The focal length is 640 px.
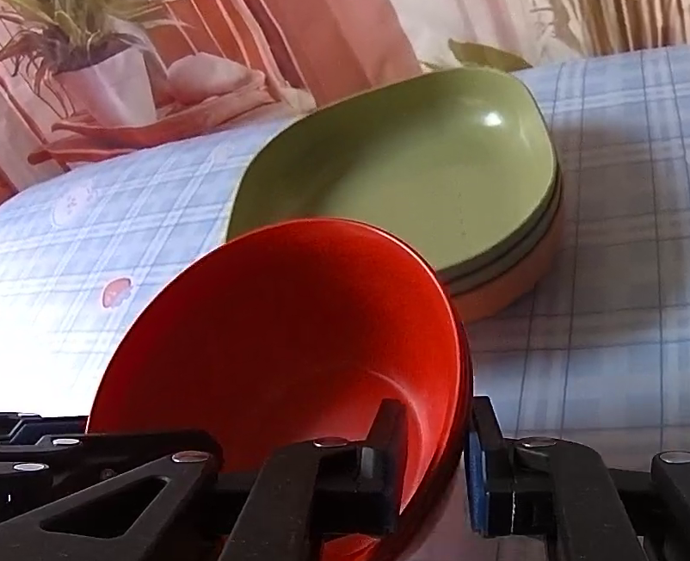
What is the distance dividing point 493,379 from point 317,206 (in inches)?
5.78

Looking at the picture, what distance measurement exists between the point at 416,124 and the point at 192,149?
234 mm

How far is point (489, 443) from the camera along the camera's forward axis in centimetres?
10.1

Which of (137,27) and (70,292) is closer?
(70,292)

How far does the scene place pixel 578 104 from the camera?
1.097 ft

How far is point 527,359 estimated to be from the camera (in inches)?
9.50

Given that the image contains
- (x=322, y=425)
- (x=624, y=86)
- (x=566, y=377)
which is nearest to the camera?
(x=322, y=425)

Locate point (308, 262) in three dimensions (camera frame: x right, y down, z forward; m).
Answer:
(-0.010, -0.005, 0.181)

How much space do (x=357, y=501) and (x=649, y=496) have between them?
4.2cm

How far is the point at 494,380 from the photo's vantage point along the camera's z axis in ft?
0.794

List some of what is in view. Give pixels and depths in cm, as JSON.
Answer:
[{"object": "green plates", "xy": [413, 177], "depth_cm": 33.2}, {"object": "red bowls", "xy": [292, 341], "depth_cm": 19.7}]

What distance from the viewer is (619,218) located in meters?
0.265

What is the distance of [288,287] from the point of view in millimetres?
188

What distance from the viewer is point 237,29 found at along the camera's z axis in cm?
53.7

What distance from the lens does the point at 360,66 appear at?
536 mm

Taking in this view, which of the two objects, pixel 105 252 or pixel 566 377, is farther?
pixel 105 252

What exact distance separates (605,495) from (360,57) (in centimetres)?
50.2

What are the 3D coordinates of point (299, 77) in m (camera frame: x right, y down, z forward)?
(-0.044, -0.184, 0.565)
